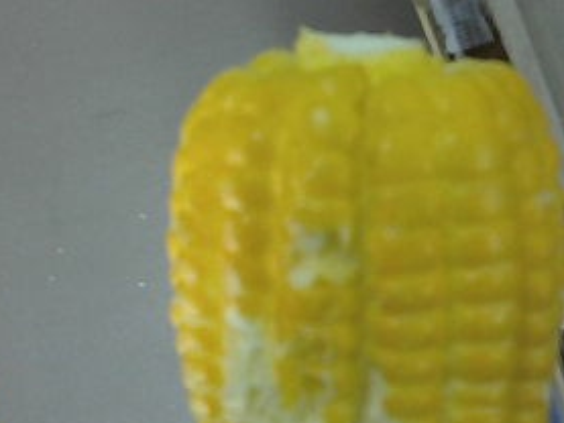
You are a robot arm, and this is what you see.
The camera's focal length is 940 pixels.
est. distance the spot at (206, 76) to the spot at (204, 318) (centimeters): 29.7
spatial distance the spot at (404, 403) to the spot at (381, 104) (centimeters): 3.4
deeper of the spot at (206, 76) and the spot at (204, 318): spot at (206, 76)
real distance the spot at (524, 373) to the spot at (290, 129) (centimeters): 4.0
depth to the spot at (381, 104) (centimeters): 10.7
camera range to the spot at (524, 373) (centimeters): 11.3
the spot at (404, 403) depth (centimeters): 10.8
